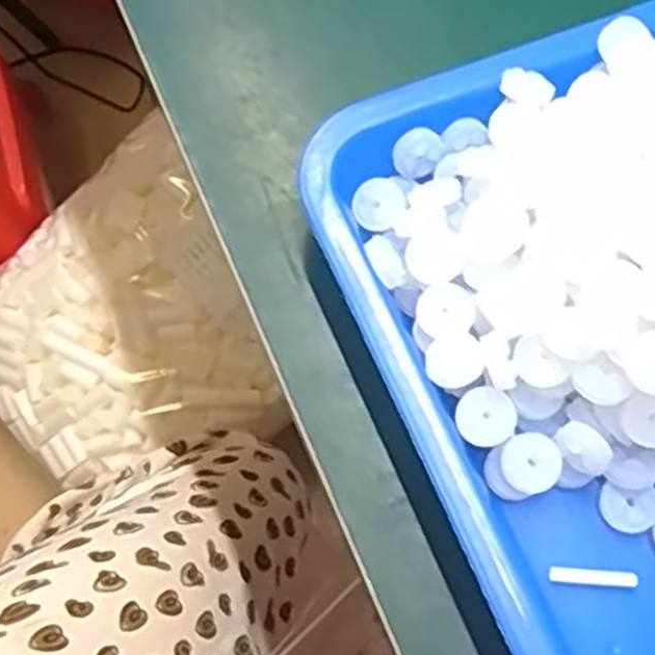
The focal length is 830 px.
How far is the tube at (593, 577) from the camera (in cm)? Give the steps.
Edges: (548, 574), (638, 581)
Physical size ≈ 3.2 cm
Apparent size = √((638 − 548)² + (581 − 574)²) = 90 px
Distance from the camera = focal length × physical size ÷ apparent size = 830 × 3.2 ÷ 90 = 29.5 cm
